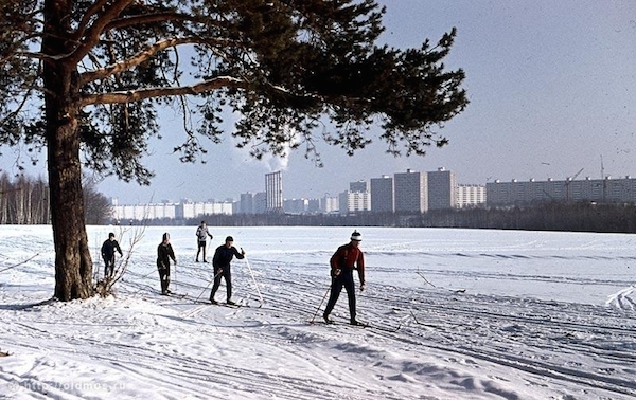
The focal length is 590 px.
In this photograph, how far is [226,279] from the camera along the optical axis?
1400 centimetres

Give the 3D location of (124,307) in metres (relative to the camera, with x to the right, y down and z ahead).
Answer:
(-3.94, 2.19, 12.02)

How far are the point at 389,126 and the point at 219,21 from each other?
4149 mm

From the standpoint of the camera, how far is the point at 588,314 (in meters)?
11.8

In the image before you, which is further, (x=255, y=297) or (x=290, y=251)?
(x=290, y=251)

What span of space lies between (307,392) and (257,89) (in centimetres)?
661

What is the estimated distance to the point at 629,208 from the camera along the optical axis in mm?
64188

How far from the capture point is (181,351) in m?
8.26

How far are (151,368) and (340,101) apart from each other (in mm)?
6544

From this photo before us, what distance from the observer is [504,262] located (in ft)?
79.7

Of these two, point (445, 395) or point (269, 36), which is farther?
point (269, 36)

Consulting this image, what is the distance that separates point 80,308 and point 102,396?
6677 mm

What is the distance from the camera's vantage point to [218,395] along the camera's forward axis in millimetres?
6086

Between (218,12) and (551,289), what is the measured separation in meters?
11.7

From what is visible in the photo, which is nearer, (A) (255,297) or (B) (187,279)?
(A) (255,297)

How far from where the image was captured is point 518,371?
727 centimetres

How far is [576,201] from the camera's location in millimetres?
79438

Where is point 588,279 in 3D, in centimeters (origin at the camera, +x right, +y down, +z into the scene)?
(839, 248, 1830)

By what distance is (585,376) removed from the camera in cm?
701

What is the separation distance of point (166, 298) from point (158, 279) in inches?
190

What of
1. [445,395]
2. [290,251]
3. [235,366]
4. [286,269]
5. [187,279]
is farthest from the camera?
[290,251]

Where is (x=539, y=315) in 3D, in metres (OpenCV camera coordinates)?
(4.40, 2.31, 11.76)

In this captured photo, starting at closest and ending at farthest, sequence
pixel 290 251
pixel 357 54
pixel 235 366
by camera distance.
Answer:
pixel 235 366 < pixel 357 54 < pixel 290 251
